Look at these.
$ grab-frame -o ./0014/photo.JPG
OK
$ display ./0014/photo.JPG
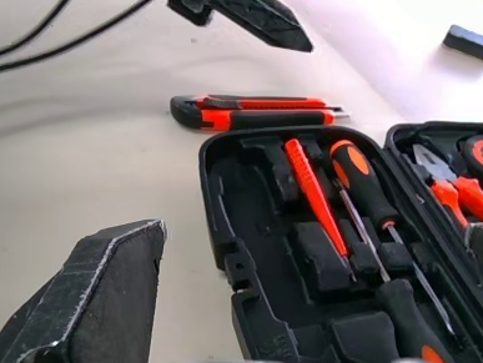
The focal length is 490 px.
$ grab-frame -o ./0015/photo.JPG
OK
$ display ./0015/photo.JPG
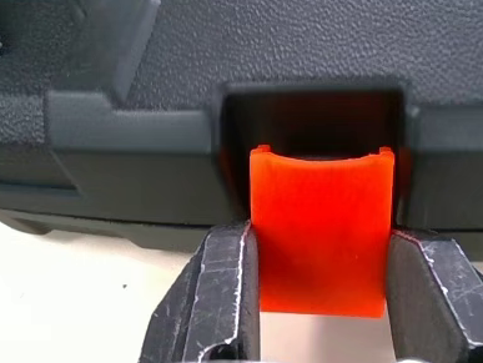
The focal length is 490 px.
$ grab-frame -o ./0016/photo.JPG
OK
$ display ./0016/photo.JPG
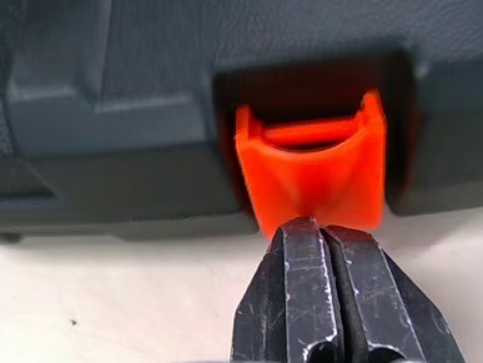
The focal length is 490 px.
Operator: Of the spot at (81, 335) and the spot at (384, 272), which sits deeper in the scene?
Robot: In this photo, of the spot at (81, 335) and the spot at (384, 272), the more distant one is the spot at (81, 335).
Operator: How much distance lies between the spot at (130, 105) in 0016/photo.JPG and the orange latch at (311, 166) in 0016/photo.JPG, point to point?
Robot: The estimated distance from the orange latch at (311, 166) in 0016/photo.JPG to the spot at (130, 105) in 0016/photo.JPG is 1.3 in.
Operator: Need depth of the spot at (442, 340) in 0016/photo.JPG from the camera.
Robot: The estimated depth of the spot at (442, 340) in 0016/photo.JPG from the camera is 2.4 in.
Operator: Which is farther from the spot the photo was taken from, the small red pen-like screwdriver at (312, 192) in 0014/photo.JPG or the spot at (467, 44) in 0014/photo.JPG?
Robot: Of the two, the small red pen-like screwdriver at (312, 192) in 0014/photo.JPG and the spot at (467, 44) in 0014/photo.JPG, the farther is the spot at (467, 44) in 0014/photo.JPG.
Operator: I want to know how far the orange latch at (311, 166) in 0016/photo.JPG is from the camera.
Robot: The range from the camera to the orange latch at (311, 166) in 0016/photo.JPG is 3.5 in.
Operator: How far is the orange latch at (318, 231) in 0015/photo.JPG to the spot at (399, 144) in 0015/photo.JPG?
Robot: The real-world distance between the orange latch at (318, 231) in 0015/photo.JPG and the spot at (399, 144) in 0015/photo.JPG is approximately 0.9 in.
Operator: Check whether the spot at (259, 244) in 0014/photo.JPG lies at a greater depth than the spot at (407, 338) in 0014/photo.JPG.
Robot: Yes
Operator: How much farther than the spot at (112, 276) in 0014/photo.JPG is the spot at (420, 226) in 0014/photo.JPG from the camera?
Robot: The spot at (420, 226) in 0014/photo.JPG is more remote from the camera than the spot at (112, 276) in 0014/photo.JPG by 9.7 in.
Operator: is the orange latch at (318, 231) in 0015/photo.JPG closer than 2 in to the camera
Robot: No
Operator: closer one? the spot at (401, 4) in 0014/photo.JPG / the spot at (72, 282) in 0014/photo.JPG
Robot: For the spot at (401, 4) in 0014/photo.JPG versus the spot at (72, 282) in 0014/photo.JPG, closer to the camera is the spot at (72, 282) in 0014/photo.JPG.
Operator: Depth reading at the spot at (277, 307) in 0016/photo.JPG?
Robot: The range from the camera to the spot at (277, 307) in 0016/photo.JPG is 2.7 in.
